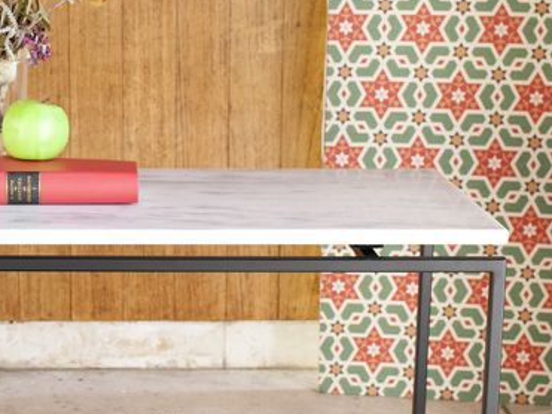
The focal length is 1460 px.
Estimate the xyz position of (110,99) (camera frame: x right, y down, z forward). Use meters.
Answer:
(-0.45, -0.30, 3.99)

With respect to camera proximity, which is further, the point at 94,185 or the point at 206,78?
the point at 206,78

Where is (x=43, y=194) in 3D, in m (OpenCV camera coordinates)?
(-0.46, -0.03, 2.90)

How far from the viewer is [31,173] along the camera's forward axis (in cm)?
290

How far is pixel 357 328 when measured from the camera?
13.0 feet

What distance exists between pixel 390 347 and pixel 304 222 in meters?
1.25

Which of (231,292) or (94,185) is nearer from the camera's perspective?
(94,185)

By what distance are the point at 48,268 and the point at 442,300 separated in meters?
1.51

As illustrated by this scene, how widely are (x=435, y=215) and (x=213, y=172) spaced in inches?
25.0

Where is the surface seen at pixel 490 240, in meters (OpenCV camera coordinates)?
(0.40, 0.06, 2.81)

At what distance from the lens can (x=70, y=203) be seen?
291 cm

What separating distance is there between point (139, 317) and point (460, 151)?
3.32 feet

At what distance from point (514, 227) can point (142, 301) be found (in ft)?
3.43

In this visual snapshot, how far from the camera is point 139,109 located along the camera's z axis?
13.2 feet

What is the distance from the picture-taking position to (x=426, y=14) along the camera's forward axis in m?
3.86

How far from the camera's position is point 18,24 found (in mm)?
3033

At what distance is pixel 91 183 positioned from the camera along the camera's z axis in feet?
9.53

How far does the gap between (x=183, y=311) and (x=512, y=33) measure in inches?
46.4

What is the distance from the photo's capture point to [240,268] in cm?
279

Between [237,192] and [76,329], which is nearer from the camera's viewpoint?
[237,192]

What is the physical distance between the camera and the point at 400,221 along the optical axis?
2852mm
